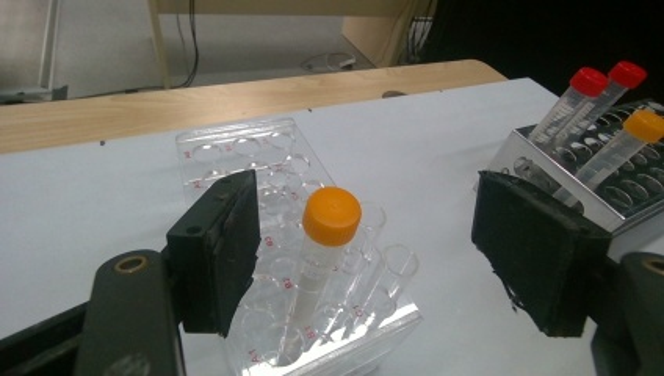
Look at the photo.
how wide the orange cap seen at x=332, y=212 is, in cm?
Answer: 2.0 cm
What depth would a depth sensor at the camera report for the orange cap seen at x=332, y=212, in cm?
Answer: 12.3 cm
